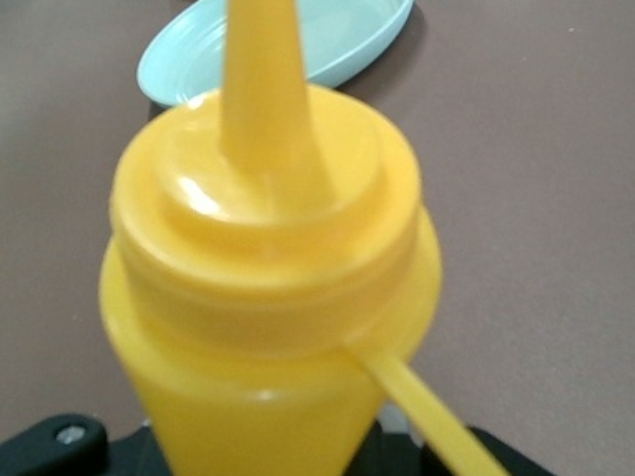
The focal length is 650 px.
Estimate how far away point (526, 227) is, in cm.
26.2
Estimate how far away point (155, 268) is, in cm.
7.0
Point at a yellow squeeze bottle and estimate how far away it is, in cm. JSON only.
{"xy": [271, 282], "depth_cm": 6.9}
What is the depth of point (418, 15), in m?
0.43
